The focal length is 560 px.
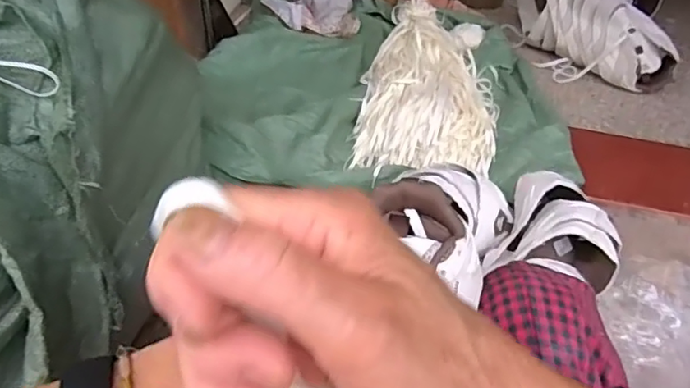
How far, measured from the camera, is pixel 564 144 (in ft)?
3.386

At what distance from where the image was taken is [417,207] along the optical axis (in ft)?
1.408

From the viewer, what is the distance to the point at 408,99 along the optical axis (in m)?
1.049

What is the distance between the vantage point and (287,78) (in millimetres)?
1230

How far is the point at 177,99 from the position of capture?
32.11 inches

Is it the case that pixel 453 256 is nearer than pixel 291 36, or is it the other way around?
pixel 453 256

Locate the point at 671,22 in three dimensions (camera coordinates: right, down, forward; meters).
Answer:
(0.882, -0.463, 1.445)

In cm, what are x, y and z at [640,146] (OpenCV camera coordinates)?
(59.5, -9.6, 109.3)

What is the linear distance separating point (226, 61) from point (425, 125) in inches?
18.65

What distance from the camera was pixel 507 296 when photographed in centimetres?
39.9

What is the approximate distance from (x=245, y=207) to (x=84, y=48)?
0.577 metres

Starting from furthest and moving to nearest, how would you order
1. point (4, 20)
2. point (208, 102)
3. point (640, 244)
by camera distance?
point (208, 102) → point (640, 244) → point (4, 20)

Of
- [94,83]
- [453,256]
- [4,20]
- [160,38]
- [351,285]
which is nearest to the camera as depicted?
[351,285]

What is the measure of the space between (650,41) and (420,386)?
1.262 m

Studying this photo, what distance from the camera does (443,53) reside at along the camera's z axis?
46.00 inches

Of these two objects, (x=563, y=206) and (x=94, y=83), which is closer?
(x=94, y=83)

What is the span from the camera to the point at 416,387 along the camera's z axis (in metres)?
0.143

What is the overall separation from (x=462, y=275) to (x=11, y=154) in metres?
0.461

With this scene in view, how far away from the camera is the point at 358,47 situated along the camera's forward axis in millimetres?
1300

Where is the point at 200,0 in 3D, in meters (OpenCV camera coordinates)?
(-0.305, -0.414, 1.209)

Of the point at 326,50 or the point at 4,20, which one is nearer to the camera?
the point at 4,20

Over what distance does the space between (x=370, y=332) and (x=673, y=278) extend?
2.729 feet

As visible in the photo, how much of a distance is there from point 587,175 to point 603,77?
34.3 centimetres
